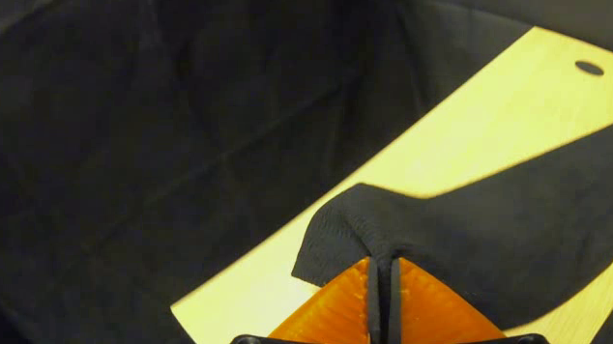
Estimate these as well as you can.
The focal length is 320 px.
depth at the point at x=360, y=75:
683 millimeters
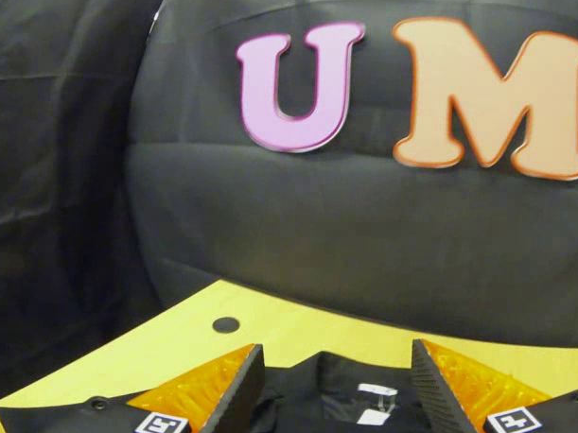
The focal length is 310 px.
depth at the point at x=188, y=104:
684 millimeters
